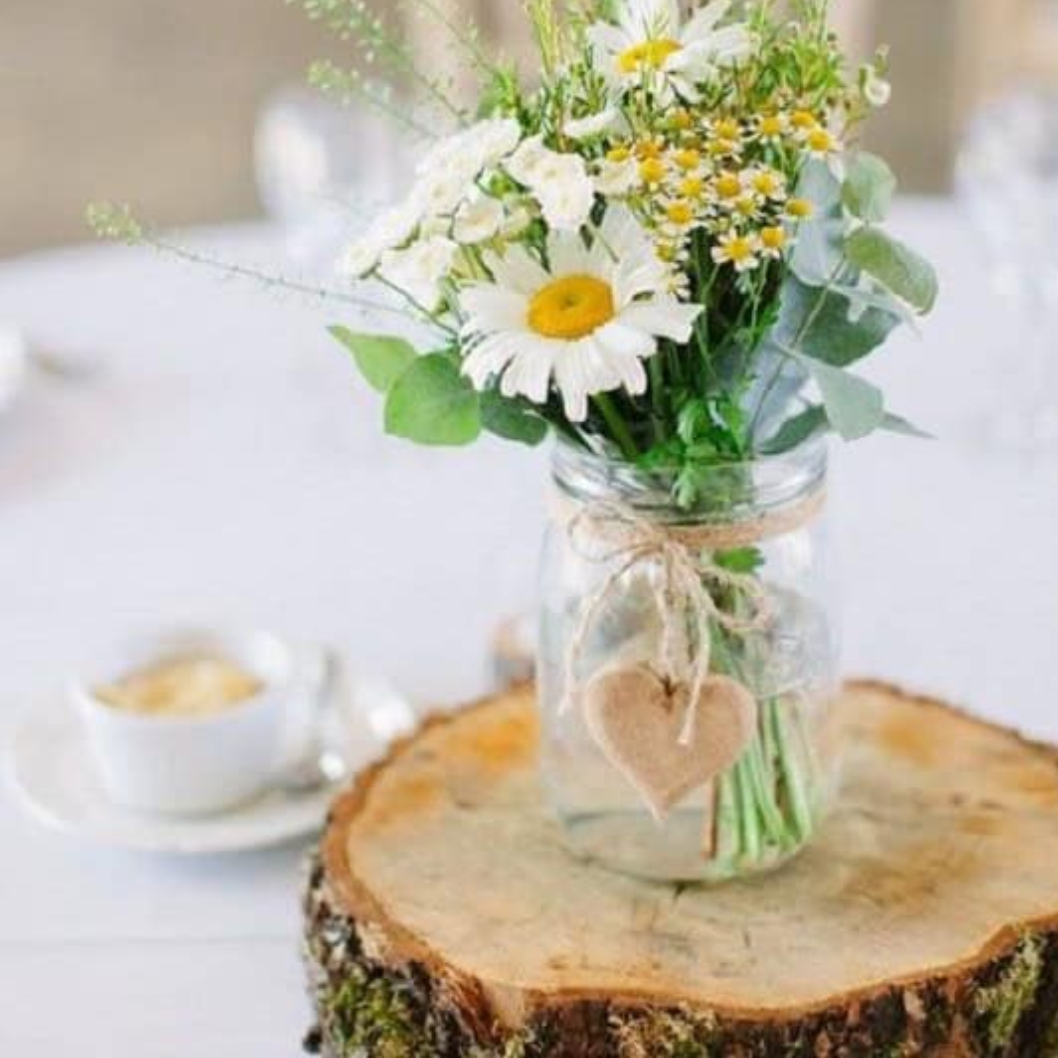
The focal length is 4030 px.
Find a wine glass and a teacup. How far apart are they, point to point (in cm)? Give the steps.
Wine glass: at (1053, 235), depth ≈ 169.4 cm
Teacup: at (189, 738), depth ≈ 135.9 cm
Offset across the image ≈ 37.2 cm
Depth offset = 169.4 - 135.9 = 33.5 cm
Total distance = sqrt(offset across the image^2 + depth offset^2) = sqrt(37.2^2 + 33.5^2) = 50.1 cm
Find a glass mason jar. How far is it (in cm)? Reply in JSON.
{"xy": [689, 661], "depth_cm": 122.3}
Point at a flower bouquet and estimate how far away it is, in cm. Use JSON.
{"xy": [645, 337], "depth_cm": 114.9}
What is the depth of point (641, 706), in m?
1.22
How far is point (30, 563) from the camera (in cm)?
157.8
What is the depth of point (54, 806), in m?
1.38
